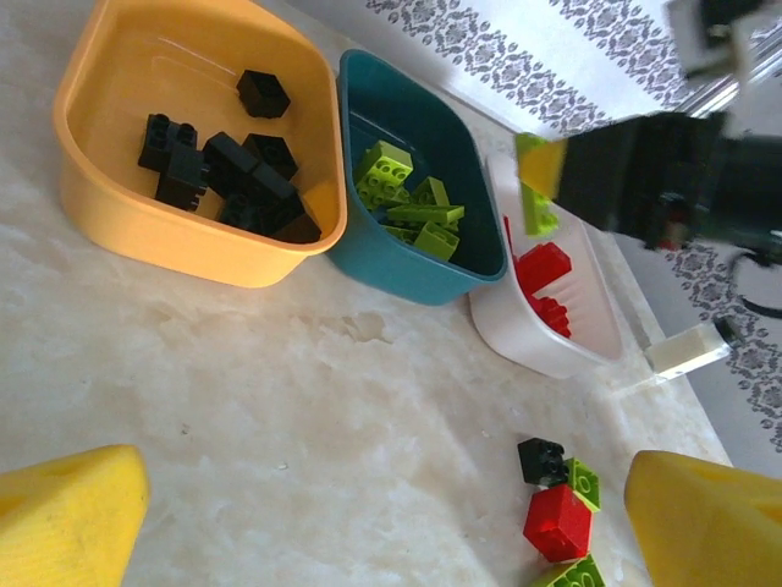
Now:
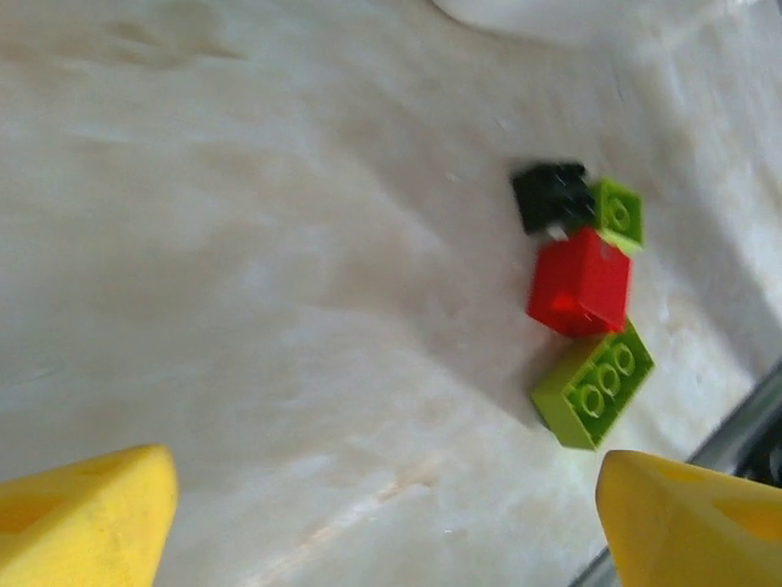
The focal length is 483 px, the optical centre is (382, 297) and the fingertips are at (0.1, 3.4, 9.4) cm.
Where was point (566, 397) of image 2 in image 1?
out of view
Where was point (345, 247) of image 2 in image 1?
[425, 454]
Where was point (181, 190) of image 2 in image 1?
[355, 398]
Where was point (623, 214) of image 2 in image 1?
[586, 483]
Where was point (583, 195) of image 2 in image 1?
[561, 464]
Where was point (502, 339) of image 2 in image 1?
[507, 545]
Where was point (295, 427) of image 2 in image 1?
[386, 549]
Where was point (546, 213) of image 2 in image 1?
[538, 470]
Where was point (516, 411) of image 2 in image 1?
out of view
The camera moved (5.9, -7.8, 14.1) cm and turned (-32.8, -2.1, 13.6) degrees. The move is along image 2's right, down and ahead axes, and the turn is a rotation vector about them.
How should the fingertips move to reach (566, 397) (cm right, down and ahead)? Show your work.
In image 1: out of view, so can't triangulate
Depth by eye ~ 21.8 cm
Right of the camera = (x - centre x) * depth / focal length = (566 - 382) * 21.8 / 483 = 8.3 cm
Down from the camera = (y - centre y) * depth / focal length = (397 - 297) * 21.8 / 483 = 4.5 cm
Offset = (right, down, depth) - fingertips = (8.3, 4.5, 21.8) - (0.1, 3.4, 9.4) = (8.2, 1.1, 12.4) cm
If I closed now, would that point be between the fingertips? no
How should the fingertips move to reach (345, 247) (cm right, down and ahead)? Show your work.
In image 1: (425, 454)
Lens distortion: small
Without the rotation = (425, 454) rotated by (32.8, 2.1, -13.6) degrees = (445, 155)
Parallax in x = 445 - 345 = 100 px
Pixels from centre = 445 - 382 = 63 px
Depth = (focal length * move right - pixels from centre * move ahead) / parallax = (483 * 5.9 - 63 * 14.1) / 100 = (2849.7 - 888.3) / 100 = 1961.4 / 100 = 19.6 cm
Right of the camera = (x - centre x) * depth / focal length = (345 - 382) * 19.6 / 483 = -1.5 cm
Down from the camera = (y - centre y) * depth / focal length = (247 - 297) * 19.6 / 483 = -2.0 cm
Offset = (right, down, depth) - fingertips = (-1.5, -2.0, 19.6) - (0.1, 3.4, 9.4) = (-1.6, -5.4, 10.2) cm
If I closed now, would that point be between the fingertips? no
